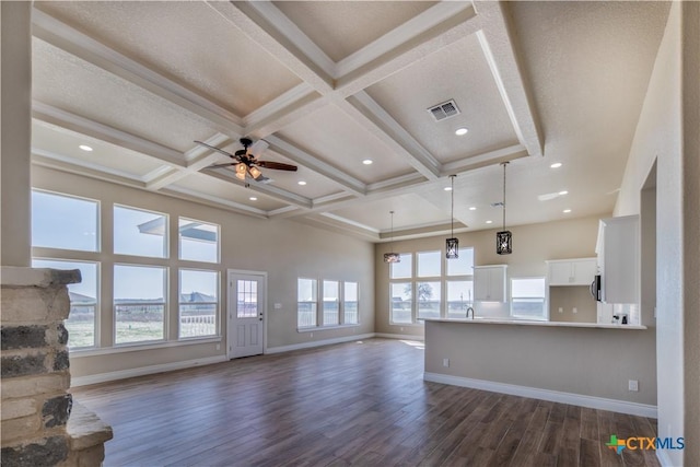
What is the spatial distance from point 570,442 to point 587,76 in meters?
3.42

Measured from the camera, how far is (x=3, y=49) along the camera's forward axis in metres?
1.36

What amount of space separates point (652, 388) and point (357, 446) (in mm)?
3522

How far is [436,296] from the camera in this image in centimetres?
1063

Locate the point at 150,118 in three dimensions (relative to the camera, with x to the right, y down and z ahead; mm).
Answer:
(-2280, -1312, 4008)

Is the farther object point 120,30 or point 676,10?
point 120,30

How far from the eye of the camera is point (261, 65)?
10.2 feet

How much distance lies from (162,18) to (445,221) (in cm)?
834

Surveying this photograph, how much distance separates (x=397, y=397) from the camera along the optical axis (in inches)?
185

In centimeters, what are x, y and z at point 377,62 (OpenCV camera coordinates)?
(23, -141, 290)

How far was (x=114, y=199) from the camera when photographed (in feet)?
19.5

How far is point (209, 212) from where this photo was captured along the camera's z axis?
24.2 feet

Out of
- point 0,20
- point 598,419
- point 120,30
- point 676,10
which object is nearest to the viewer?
point 0,20

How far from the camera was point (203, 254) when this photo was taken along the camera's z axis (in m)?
7.28

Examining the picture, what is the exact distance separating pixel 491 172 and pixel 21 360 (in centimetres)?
543

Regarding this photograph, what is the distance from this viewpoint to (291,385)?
5332 mm

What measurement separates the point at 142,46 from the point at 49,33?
610 mm

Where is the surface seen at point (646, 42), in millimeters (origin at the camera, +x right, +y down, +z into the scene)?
(2282, -1471, 2697)

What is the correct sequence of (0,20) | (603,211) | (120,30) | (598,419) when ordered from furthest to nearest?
(603,211), (598,419), (120,30), (0,20)

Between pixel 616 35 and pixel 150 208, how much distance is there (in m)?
6.88

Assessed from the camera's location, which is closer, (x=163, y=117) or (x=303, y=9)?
(x=303, y=9)

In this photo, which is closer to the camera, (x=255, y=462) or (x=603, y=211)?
(x=255, y=462)

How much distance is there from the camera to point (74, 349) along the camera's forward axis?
17.4 ft
